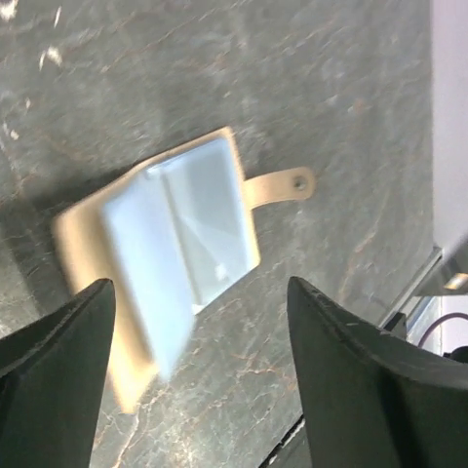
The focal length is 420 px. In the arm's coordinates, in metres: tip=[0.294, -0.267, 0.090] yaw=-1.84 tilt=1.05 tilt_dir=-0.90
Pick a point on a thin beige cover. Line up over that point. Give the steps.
Thin beige cover: at (85, 253)
Going straight down, the gripper lands at: (98, 266)
Error right in the image ≈ -0.006 m
Error up in the image ≈ 0.007 m
Image right, in the arm's axes = (cos(yaw), sin(yaw)) = (cos(-1.84), sin(-1.84)) = (-0.266, -0.964)
Image up, in the arm's axes = (-sin(yaw), cos(yaw)) = (0.964, -0.266)
Move = error right × image right + error up × image up = -0.006 × (-0.266, -0.964) + 0.007 × (0.964, -0.266) = (0.008, 0.004) m
Target = tip + move = (0.294, -0.267) + (0.008, 0.004) = (0.302, -0.263) m
Length of the move = √(0.008² + 0.004²) = 0.009 m
Lined up before the move (within 0.02 m)? 0.009 < 0.02, so yes
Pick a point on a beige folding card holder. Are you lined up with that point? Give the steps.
Beige folding card holder: at (157, 234)
Going straight down, the gripper lands at: (98, 266)
Error right in the image ≈ 0.040 m
Error up in the image ≈ 0.011 m
Image right, in the arm's axes = (cos(yaw), sin(yaw)) = (cos(-1.84), sin(-1.84)) = (-0.266, -0.964)
Image up, in the arm's axes = (-sin(yaw), cos(yaw)) = (0.964, -0.266)
Move = error right × image right + error up × image up = 0.040 × (-0.266, -0.964) + 0.011 × (0.964, -0.266) = (0.000, -0.041) m
Target = tip + move = (0.294, -0.267) + (0.000, -0.041) = (0.294, -0.308) m
Length of the move = √(0.000² + (-0.041)²) = 0.041 m
Lined up (within 0.02 m)? 0.041 ≥ 0.02, so no
